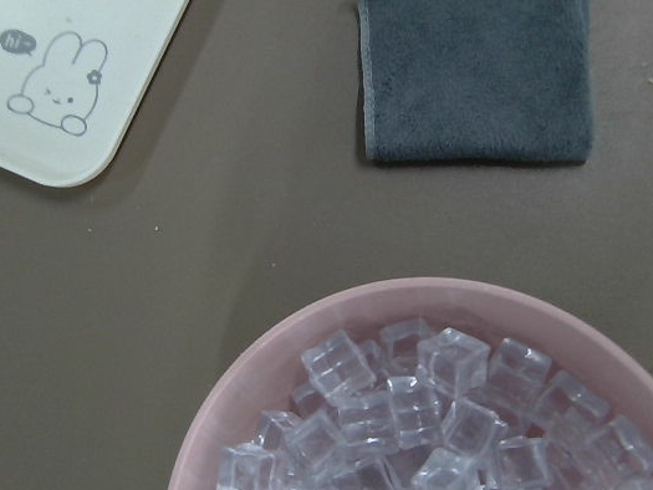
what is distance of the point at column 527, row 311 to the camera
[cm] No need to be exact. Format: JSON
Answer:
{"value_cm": 24}
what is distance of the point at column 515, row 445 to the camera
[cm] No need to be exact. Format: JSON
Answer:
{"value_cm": 25}
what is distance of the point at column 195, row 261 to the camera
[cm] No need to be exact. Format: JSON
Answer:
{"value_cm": 34}
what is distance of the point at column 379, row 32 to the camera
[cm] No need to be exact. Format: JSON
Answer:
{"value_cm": 34}
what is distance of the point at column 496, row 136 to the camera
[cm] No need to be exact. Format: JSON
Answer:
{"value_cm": 32}
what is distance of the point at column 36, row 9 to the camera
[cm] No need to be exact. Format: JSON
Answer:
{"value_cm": 38}
